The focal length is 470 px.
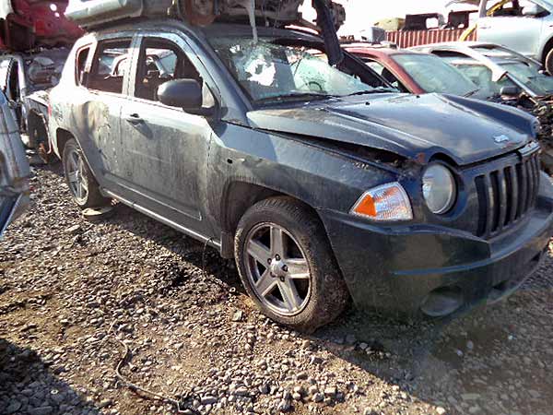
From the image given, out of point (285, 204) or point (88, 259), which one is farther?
point (88, 259)

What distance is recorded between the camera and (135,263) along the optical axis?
382 cm

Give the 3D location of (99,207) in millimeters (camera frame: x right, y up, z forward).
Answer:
(-1852, 5, 4891)

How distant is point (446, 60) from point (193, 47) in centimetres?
468

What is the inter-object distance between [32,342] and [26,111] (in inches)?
198

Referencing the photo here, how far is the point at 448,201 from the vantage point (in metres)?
2.35

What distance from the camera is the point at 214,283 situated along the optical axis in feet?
11.3

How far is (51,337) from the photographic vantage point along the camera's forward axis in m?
2.87

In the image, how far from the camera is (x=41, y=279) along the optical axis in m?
3.60

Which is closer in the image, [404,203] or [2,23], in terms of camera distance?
[404,203]

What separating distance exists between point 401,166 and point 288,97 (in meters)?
1.13

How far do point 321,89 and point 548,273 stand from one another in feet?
7.12

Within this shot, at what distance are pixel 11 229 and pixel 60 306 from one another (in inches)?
74.5

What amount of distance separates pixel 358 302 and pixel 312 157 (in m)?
0.80

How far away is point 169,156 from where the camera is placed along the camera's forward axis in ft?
10.9

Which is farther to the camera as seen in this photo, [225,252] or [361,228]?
[225,252]

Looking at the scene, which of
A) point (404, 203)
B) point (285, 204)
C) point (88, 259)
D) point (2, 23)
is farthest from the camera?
point (2, 23)

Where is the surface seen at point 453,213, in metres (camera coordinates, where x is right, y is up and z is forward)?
(0.87, -0.03, 2.31)

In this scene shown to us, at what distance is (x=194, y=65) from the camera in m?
3.16

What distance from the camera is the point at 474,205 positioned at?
7.75 ft

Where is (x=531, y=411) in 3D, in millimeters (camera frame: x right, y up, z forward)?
(1211, -970, 2227)

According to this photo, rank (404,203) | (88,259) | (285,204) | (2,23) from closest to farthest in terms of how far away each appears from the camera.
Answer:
(404,203) → (285,204) → (88,259) → (2,23)

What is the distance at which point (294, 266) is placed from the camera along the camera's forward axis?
106 inches
